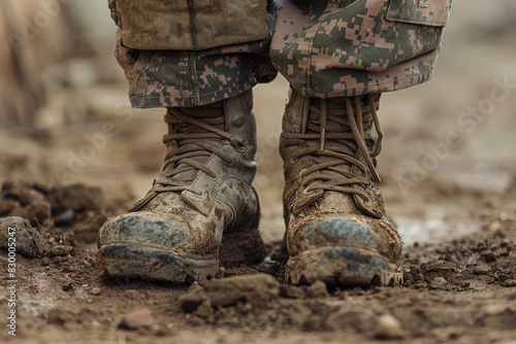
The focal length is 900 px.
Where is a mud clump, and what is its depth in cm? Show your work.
Pixel: (232, 293)
Edge pixels: (180, 300), (279, 286)
Span in the image = √((279 - 180)² + (300 - 286)²) = 100 px
Physical span ≈ 9.3 cm
Depth = focal length · physical span / span in the image = 900 · 9.3 / 100 = 83.7 cm
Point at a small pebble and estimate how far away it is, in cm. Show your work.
Pixel: (137, 319)
Edge pixels: (120, 324), (152, 316)
Span in the image = √((152 - 120)² + (324 - 316)²) = 33 px
Physical span ≈ 3.0 cm
Depth = focal length · physical span / span in the image = 900 · 3.0 / 33 = 81.8 cm
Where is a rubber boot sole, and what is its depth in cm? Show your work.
Pixel: (175, 263)
Edge pixels: (97, 267), (264, 252)
Span in the image = √((264 - 97)² + (267 - 252)²) = 168 px
Physical span ≈ 16.9 cm
Depth = focal length · physical span / span in the image = 900 · 16.9 / 168 = 90.5 cm
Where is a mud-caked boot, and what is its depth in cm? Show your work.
Pixel: (335, 193)
Edge pixels: (323, 100), (348, 283)
Span in the image = √((348 - 323)² + (283 - 100)²) = 185 px
Physical span ≈ 19.5 cm
Depth = focal length · physical span / span in the image = 900 · 19.5 / 185 = 94.9 cm
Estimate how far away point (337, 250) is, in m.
0.871
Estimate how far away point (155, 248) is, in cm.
90.3
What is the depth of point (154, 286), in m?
0.918
